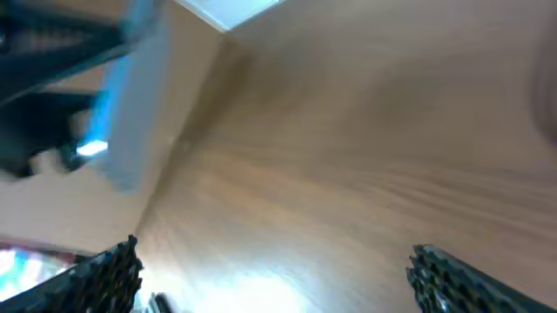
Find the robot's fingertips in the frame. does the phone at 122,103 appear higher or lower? higher
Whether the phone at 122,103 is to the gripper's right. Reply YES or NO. NO
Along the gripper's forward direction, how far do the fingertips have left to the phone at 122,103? 9.6 cm
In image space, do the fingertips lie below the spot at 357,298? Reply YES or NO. NO
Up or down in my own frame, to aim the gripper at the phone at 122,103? up
